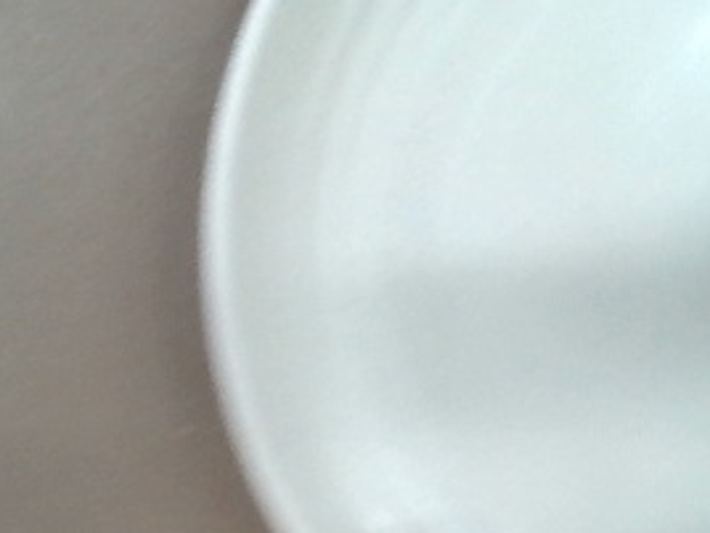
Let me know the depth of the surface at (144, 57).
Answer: approx. 8 in
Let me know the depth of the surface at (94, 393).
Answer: approx. 8 in
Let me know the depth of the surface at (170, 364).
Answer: approx. 8 in
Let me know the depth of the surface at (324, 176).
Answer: approx. 7 in
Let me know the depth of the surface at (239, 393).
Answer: approx. 7 in
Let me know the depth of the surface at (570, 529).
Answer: approx. 8 in
